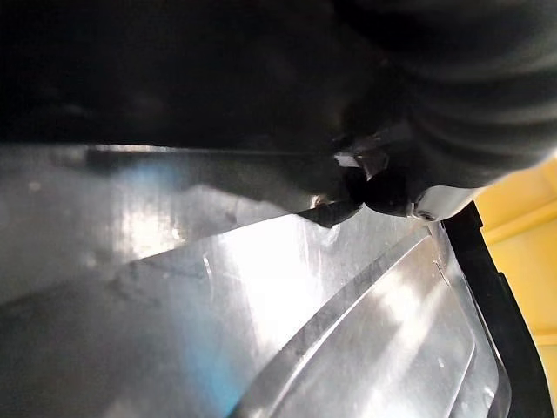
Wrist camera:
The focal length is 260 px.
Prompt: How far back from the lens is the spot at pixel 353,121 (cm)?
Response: 9.6 cm.

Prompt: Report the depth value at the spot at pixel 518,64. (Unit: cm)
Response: 3.4 cm.

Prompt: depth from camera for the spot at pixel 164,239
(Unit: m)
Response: 0.063 m.

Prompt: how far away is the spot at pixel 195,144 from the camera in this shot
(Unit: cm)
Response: 10.6 cm.

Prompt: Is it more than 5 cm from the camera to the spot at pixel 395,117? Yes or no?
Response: Yes.

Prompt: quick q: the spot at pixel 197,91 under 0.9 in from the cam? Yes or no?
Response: No.

